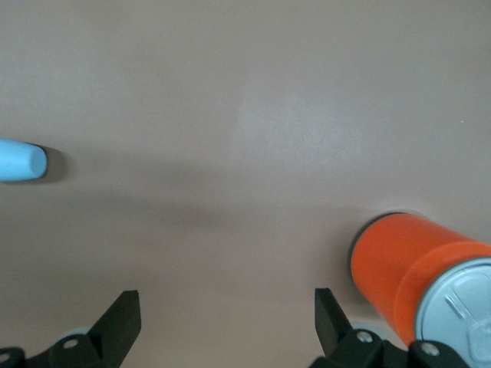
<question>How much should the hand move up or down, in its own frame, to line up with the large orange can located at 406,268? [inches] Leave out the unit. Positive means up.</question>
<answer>-3.0</answer>
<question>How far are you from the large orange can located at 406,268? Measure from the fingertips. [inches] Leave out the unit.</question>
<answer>12.6</answer>
